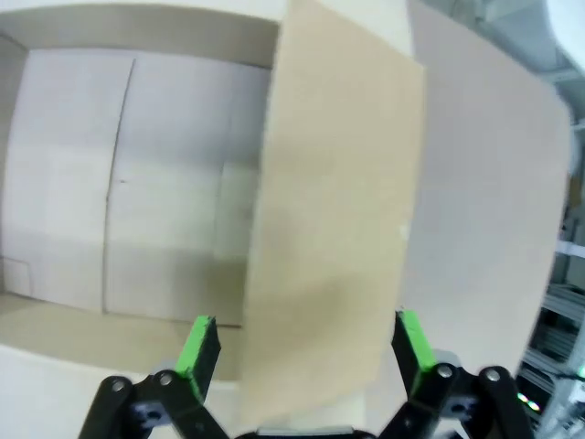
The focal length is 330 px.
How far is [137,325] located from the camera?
267 millimetres

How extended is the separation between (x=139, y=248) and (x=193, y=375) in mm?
205

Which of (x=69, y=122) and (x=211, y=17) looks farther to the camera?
(x=69, y=122)

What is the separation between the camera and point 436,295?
1.229 feet

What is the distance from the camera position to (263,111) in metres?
0.28

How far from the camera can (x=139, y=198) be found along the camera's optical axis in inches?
10.57

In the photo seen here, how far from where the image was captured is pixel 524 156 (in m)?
0.38

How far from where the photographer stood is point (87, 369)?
0.19 m

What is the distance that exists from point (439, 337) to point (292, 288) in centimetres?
30.8

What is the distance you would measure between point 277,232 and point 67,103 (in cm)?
24.0

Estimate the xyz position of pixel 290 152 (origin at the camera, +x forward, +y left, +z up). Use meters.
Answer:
(0.157, 0.003, 0.036)

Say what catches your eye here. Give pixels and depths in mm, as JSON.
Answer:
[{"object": "bare box floor", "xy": [119, 183], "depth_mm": 262}]

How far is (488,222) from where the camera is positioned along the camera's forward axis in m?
0.38

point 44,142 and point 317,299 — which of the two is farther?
point 44,142

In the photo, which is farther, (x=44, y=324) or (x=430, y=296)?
(x=430, y=296)

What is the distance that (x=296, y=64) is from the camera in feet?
0.49

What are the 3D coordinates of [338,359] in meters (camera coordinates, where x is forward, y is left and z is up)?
(0.204, -0.027, -0.087)

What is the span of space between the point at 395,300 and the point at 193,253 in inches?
6.97
